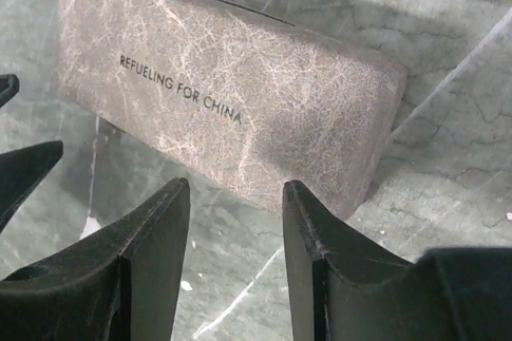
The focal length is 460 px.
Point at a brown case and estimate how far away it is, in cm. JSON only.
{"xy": [259, 99], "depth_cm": 16.3}
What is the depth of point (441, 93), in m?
0.16
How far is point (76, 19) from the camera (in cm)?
20.9
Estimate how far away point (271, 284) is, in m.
0.22
